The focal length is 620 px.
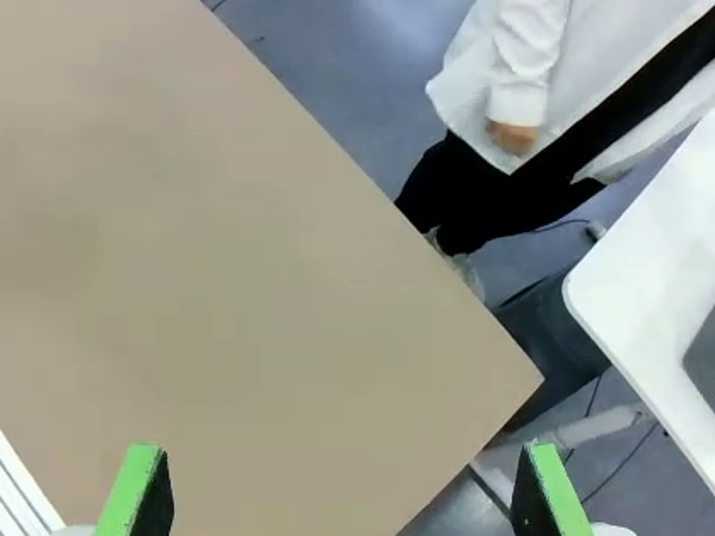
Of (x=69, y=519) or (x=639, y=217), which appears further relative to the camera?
(x=639, y=217)

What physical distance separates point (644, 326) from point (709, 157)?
52.3 cm

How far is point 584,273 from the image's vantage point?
3.097ft

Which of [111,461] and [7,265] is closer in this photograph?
[111,461]

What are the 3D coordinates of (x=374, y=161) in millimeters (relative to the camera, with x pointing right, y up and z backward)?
(59, 356, -2041)

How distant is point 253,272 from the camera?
78.0 centimetres

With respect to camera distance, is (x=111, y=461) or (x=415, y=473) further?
(x=415, y=473)

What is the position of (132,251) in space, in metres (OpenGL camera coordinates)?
(-0.283, 0.022, -0.744)

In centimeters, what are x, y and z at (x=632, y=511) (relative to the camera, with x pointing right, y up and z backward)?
(90.7, -77.8, -177.3)

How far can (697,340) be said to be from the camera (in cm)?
94.6

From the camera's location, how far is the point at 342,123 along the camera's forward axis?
2072 millimetres

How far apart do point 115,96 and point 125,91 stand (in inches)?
0.71

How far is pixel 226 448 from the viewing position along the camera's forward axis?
67.8 centimetres

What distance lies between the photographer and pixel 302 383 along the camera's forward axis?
0.737 meters

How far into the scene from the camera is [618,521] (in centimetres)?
174.7

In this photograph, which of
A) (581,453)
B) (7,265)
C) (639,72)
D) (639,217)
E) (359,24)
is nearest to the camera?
(7,265)

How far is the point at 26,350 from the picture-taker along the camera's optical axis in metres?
0.654

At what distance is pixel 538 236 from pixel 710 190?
96.9 centimetres

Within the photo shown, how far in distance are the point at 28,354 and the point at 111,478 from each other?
17.9 cm

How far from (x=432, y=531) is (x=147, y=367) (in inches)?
46.29

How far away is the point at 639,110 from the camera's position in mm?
832

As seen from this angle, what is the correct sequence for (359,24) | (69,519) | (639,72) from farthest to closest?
(359,24) → (639,72) → (69,519)

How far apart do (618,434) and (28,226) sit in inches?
72.23
